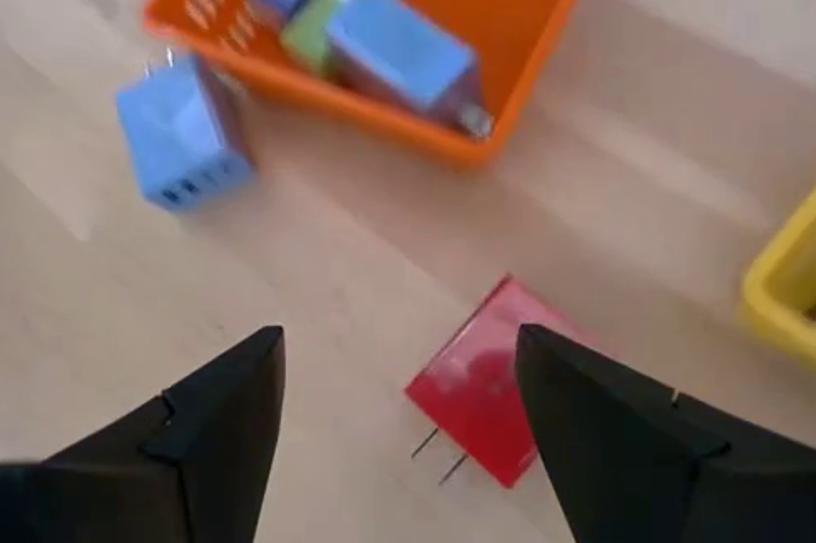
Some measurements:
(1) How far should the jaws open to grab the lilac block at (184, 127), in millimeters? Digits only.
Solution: 47
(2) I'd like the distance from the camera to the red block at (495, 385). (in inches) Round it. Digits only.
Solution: 7
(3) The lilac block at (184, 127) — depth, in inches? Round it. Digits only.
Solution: 9
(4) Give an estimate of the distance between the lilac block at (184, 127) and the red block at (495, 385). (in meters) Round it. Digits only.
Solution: 0.16
